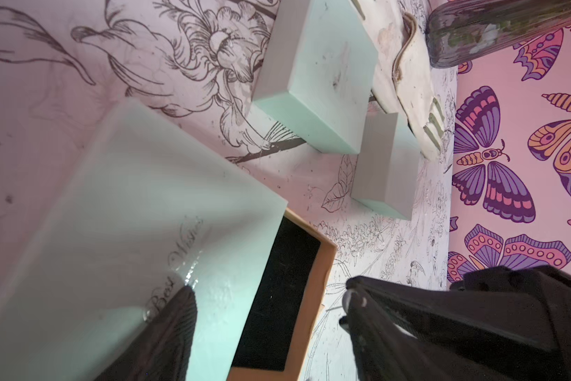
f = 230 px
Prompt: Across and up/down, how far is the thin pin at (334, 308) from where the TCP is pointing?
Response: To point right at the thin pin at (334, 308), I need to shift 6.3 centimetres right and 14.1 centimetres down.

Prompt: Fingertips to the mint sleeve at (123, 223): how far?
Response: The separation between the fingertips and the mint sleeve at (123, 223) measures 6.2 centimetres.

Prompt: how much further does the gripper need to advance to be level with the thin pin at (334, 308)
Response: The forward distance from the fingertips along the gripper's pointing direction to the thin pin at (334, 308) is 9.2 centimetres.

